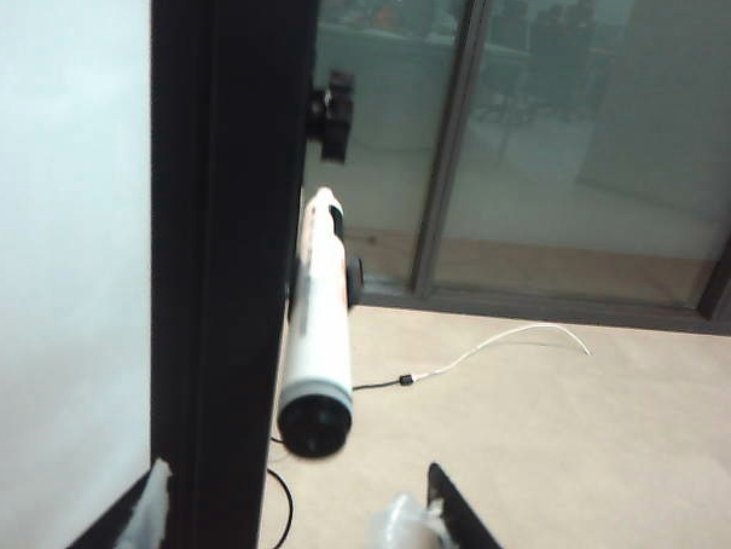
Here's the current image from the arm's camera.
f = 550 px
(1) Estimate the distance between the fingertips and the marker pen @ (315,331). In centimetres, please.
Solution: 3.5
